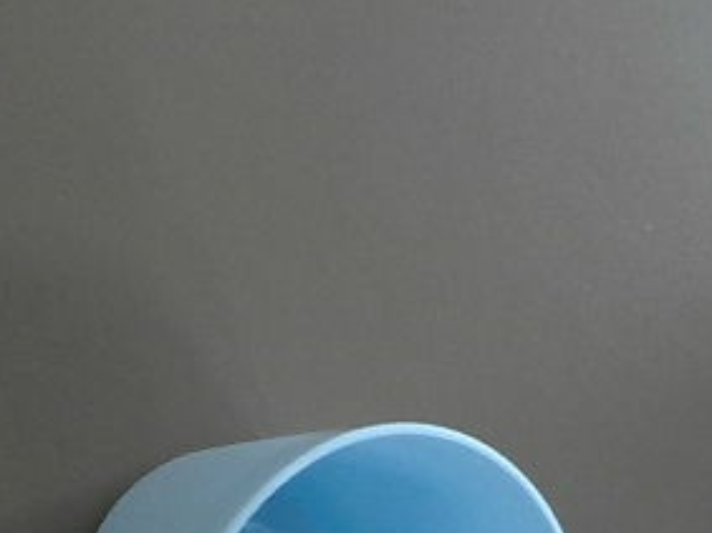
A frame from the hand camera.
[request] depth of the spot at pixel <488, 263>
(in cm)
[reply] I'd say 30.4 cm.
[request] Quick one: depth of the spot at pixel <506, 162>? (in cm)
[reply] It's about 30.8 cm away.
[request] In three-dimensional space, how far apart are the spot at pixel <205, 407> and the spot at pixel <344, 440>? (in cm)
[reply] approx 8.2 cm
